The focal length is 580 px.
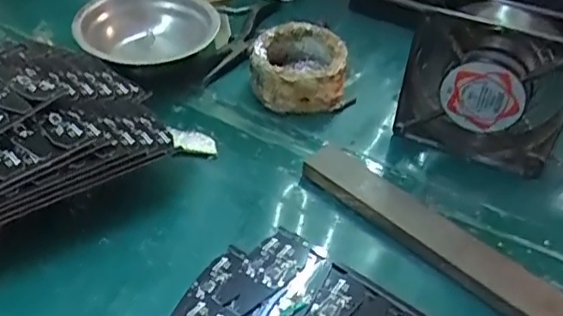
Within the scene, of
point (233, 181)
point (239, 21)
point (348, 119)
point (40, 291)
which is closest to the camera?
point (40, 291)

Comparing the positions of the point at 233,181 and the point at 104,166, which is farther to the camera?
the point at 233,181

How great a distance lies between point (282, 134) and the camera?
47.9 cm

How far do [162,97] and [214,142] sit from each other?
2.66 inches

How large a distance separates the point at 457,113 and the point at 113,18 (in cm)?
31.3

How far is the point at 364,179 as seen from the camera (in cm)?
43.1

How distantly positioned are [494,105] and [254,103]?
194 millimetres

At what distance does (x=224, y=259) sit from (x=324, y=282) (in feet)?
0.223

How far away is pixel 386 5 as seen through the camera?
635mm

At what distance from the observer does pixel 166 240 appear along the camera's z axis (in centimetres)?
40.1

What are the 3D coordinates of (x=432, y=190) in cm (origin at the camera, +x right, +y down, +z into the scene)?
(11.8, 2.5, 45.5)

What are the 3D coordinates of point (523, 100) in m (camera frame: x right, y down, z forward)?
(0.180, -0.042, 0.432)

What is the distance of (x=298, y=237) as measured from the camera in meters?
0.395

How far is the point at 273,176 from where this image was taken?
1.448 feet

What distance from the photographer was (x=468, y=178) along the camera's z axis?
18.41 inches

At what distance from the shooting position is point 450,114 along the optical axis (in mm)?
455

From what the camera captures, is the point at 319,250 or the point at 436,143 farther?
the point at 436,143

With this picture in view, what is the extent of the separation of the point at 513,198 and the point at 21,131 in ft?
1.171

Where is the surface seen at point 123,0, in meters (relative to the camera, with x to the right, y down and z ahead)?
(-0.144, -0.143, 0.530)

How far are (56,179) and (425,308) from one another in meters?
0.247

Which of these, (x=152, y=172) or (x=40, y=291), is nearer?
(x=40, y=291)

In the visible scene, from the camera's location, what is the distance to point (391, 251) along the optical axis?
403mm

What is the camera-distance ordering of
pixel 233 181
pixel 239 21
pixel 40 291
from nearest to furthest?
pixel 40 291
pixel 233 181
pixel 239 21
